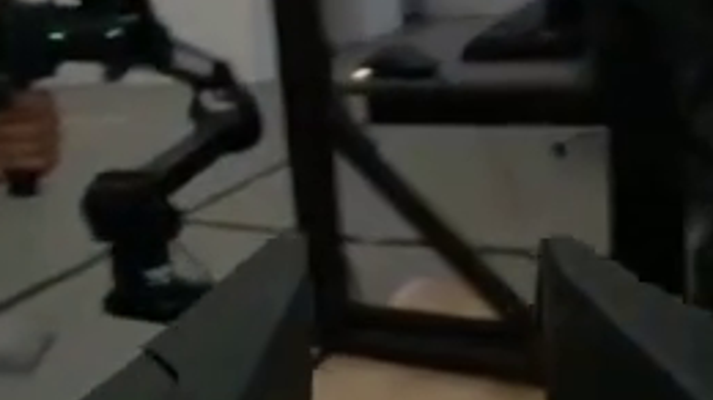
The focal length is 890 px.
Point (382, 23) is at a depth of 541.6 cm.
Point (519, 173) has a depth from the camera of 386.3 cm.
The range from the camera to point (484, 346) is 81.0 cm.
